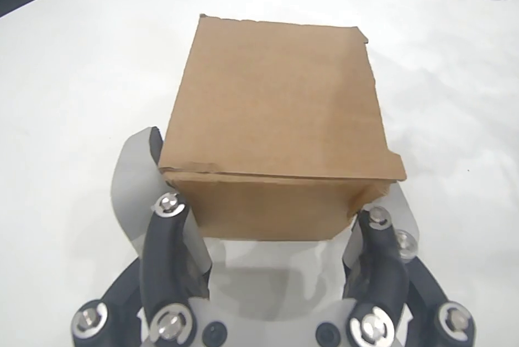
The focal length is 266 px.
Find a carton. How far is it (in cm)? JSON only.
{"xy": [279, 112], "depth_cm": 9.9}
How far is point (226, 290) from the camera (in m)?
0.135
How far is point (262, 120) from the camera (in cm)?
9.6
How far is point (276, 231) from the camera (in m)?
0.131
